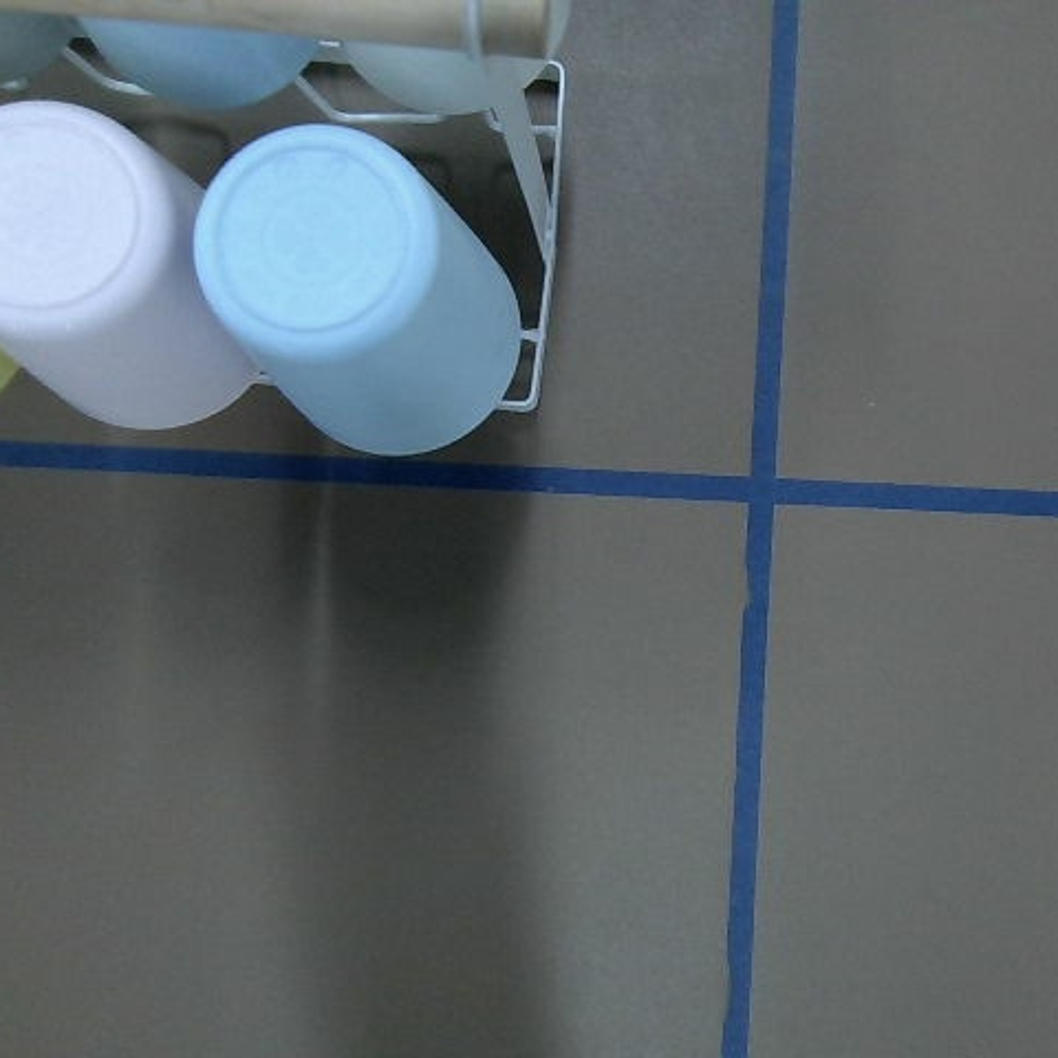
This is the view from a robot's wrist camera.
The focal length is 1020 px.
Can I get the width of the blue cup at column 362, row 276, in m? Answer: 0.06 m
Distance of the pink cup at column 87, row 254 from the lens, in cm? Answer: 23 cm
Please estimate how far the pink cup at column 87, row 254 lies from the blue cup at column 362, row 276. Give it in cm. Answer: 6 cm
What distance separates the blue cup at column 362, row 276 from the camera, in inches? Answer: 9 in
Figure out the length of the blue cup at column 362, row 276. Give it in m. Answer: 0.10 m
